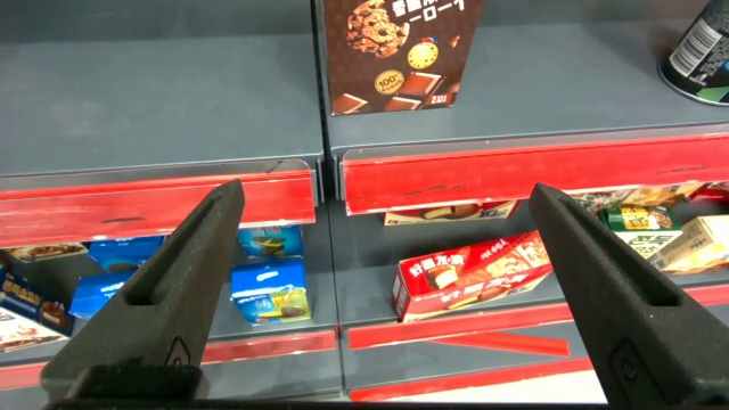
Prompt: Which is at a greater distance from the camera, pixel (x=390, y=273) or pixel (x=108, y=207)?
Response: That's pixel (x=390, y=273).

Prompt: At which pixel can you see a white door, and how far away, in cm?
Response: I can't find the white door in this picture.

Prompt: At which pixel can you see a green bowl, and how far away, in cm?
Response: I don't see a green bowl.

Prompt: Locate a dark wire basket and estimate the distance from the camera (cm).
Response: I don't see a dark wire basket.

